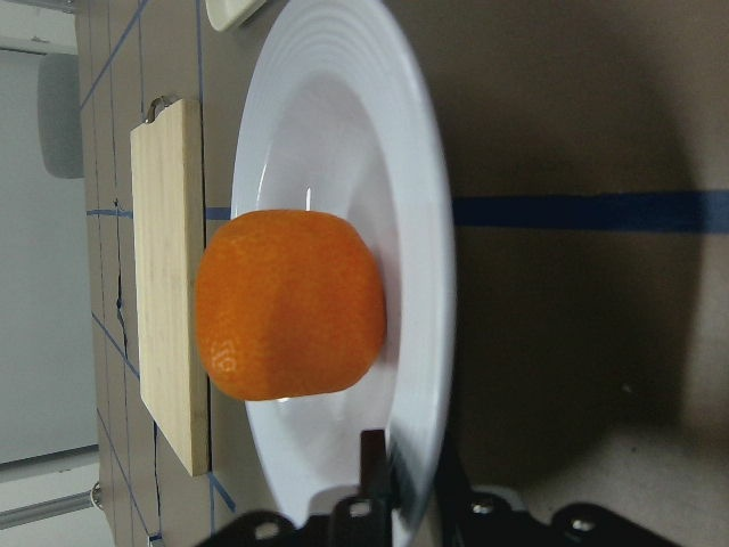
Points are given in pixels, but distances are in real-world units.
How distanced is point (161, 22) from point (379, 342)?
48.6 centimetres

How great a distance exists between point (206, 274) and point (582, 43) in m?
0.14

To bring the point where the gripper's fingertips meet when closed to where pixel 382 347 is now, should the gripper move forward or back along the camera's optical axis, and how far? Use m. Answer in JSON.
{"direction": "forward", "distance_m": 0.039}

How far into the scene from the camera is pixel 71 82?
1713mm

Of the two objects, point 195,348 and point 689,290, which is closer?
point 689,290

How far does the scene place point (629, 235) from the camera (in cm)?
13.6

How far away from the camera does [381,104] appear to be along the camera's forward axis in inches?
5.61

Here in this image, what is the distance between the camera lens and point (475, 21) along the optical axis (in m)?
0.17

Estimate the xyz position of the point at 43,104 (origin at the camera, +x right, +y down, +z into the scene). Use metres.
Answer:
(-1.088, -0.570, 1.776)

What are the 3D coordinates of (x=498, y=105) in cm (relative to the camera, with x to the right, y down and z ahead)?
(4.2, -5.4, 16.9)

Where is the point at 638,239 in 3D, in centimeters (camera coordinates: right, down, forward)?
(6.9, -0.9, 13.4)

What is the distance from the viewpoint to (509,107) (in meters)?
0.17

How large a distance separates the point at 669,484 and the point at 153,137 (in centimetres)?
52.0

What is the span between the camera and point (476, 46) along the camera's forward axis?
0.574 ft

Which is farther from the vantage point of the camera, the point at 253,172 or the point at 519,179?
the point at 253,172

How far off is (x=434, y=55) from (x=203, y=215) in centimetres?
30.2

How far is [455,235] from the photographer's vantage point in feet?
0.62

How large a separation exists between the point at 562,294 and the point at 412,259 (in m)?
0.05

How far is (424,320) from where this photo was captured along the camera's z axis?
0.395 feet

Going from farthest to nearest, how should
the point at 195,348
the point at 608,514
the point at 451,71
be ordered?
1. the point at 195,348
2. the point at 451,71
3. the point at 608,514

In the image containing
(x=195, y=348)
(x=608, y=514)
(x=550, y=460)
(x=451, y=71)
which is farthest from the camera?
(x=195, y=348)

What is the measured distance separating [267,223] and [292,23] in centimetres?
7.8

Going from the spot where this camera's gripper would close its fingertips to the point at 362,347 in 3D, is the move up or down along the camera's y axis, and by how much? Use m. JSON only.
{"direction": "up", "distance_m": 0.032}

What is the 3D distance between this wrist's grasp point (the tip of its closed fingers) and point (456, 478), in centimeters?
3.4

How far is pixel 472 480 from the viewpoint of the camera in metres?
0.19

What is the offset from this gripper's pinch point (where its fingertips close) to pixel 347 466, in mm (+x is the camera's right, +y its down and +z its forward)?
(-19, 19, 51)

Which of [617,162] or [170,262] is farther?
[170,262]
